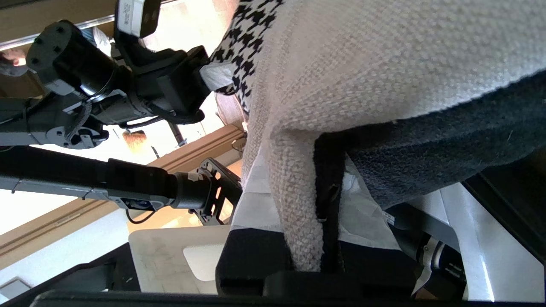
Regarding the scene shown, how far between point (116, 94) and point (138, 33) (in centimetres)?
7.6

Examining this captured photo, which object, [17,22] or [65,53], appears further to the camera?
[17,22]

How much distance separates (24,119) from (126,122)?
127mm

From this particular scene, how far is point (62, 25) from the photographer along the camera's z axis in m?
0.277

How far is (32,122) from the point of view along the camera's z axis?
1.123 ft

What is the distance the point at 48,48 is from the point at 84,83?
0.137ft

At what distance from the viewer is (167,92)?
30.1 centimetres

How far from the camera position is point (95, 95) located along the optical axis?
0.311 metres

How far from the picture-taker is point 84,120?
13.09 inches

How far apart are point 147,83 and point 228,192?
332mm

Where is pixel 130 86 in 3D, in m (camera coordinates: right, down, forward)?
(-0.170, -0.079, 0.324)

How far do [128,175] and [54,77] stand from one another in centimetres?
27.0

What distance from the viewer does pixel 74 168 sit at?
1.496ft

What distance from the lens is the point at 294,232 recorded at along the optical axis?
3.02 inches

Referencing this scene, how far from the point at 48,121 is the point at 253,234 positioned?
1.249 ft

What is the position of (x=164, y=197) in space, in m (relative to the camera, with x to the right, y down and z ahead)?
(-0.218, 0.085, 0.545)

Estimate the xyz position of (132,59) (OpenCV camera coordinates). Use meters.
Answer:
(-0.160, -0.106, 0.308)

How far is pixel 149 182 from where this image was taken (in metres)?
0.534

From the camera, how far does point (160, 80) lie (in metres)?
0.296
